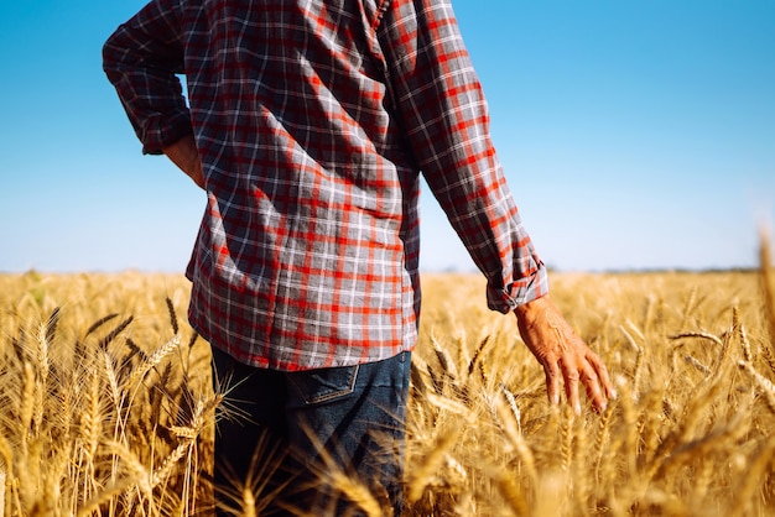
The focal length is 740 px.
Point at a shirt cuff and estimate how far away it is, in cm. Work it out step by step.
Position in the image: (518, 291)
Edges: (487, 303), (547, 277)
Apparent span = √((547 - 487)² + (303 - 277)²) = 65 px
Actual span ≈ 12.2 cm
Depth = focal length × actual span / apparent span = 740 × 12.2 / 65 = 138.9 cm
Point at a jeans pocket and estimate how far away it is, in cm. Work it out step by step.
Position in the image: (323, 384)
Edges: (294, 387), (357, 377)
Apparent span = √((357 - 294)² + (387 - 377)²) = 64 px
Actual span ≈ 11.3 cm
Depth = focal length × actual span / apparent span = 740 × 11.3 / 64 = 130.7 cm
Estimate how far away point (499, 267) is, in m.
1.347
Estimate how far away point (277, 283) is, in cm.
129.0
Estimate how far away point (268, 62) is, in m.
1.354
